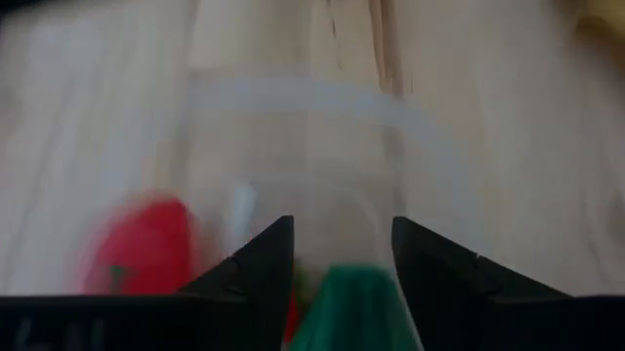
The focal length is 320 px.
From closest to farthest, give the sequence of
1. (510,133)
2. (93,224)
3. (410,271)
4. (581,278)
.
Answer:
(410,271)
(581,278)
(510,133)
(93,224)

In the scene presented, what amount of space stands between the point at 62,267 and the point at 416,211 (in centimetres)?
22.8

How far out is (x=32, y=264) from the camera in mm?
216

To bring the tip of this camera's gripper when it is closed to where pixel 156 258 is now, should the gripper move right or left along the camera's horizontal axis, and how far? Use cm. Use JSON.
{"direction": "left", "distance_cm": 7.9}

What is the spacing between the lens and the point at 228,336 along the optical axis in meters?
0.047

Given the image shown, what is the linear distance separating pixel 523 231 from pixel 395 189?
6.0cm

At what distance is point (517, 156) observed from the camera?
15.1 cm

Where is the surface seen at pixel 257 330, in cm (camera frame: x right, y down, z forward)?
(-1.1, 3.0, 6.2)

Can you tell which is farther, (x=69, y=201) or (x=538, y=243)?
(x=69, y=201)

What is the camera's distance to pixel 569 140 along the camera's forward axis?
5.77 inches

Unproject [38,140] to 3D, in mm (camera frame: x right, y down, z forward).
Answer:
(-230, -31, 260)

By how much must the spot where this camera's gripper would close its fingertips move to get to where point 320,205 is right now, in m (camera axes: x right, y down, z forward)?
(-0.007, -0.004, 0.062)

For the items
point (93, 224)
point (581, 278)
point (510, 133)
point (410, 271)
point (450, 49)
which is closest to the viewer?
point (410, 271)

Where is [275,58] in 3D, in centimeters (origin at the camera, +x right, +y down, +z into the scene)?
(-2.6, -8.2, 21.4)

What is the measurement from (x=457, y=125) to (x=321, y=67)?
0.089 meters

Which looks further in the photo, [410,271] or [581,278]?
[581,278]

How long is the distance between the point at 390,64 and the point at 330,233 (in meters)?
0.105

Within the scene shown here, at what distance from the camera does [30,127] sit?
0.270 metres

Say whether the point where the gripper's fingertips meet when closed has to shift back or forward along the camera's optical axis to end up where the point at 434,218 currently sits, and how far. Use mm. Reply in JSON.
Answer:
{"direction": "forward", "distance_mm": 43}

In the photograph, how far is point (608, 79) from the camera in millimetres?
150

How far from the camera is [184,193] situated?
0.198 metres

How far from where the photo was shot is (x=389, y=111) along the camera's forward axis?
0.583 ft

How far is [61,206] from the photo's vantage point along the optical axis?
22.8 centimetres

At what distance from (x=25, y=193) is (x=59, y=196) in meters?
0.037

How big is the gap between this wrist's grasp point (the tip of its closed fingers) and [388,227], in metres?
0.055

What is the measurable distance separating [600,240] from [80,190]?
1.004 feet

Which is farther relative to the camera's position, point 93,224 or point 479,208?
point 93,224
